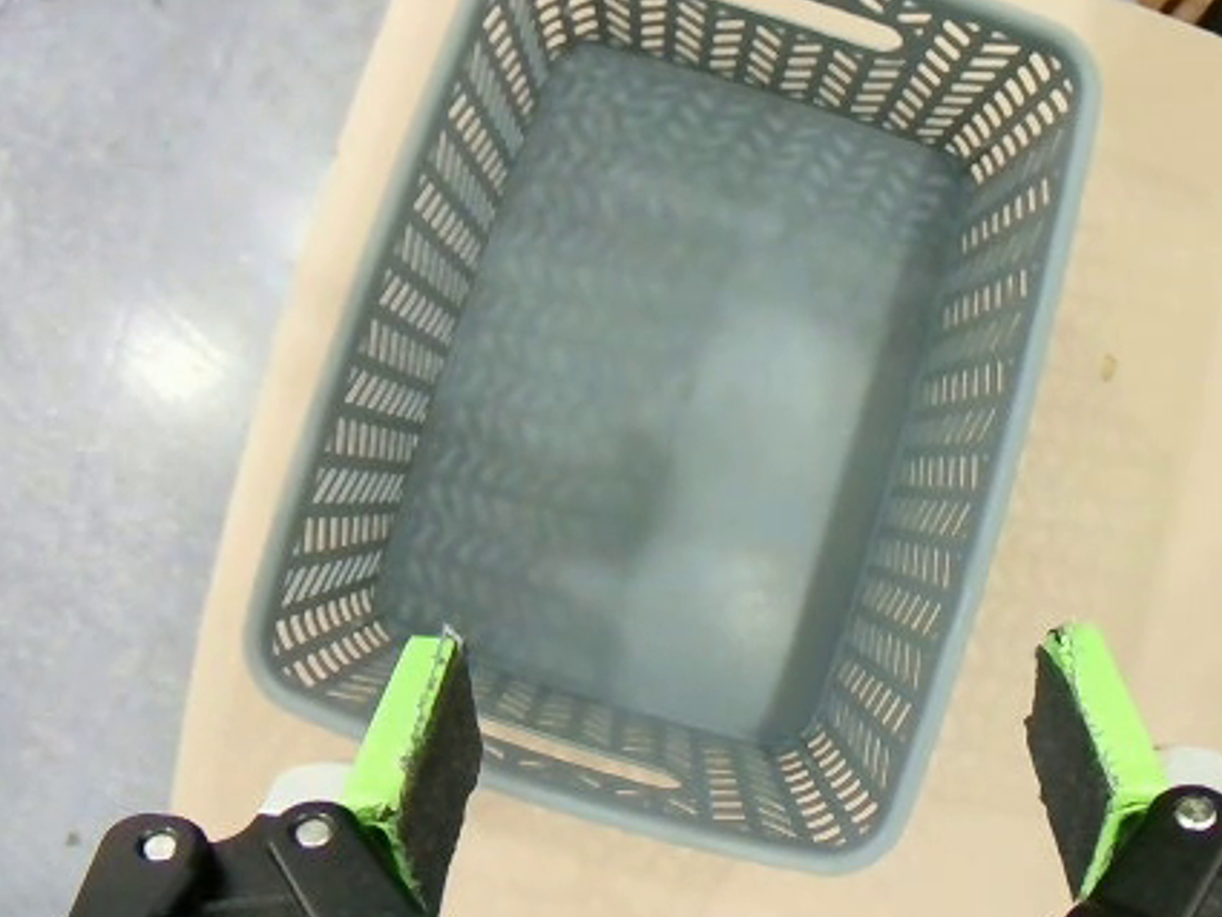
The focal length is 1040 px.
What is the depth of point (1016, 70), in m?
0.384
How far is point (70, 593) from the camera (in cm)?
123.1
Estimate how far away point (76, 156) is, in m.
1.314
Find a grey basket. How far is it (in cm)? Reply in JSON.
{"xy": [697, 125], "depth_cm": 46.5}
